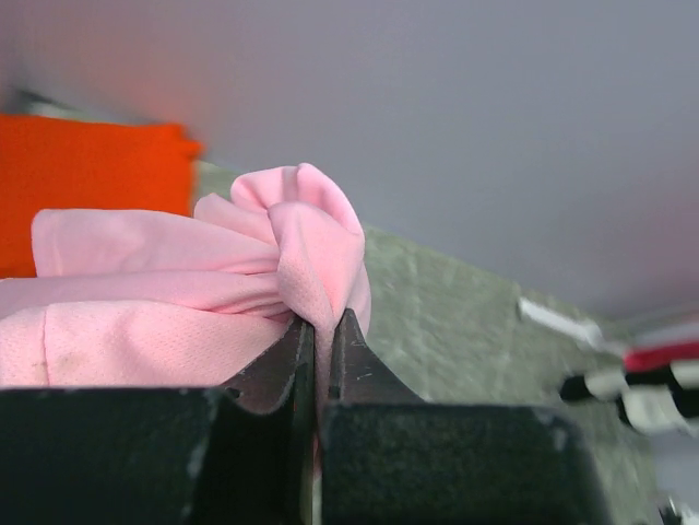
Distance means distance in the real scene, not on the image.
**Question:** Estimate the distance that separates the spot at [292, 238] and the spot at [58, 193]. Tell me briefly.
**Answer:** About 47.0 cm, straight-line.

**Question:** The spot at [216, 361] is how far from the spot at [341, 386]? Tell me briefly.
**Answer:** I'd say 7.3 cm.

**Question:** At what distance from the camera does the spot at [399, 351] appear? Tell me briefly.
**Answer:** About 64.2 cm from the camera.

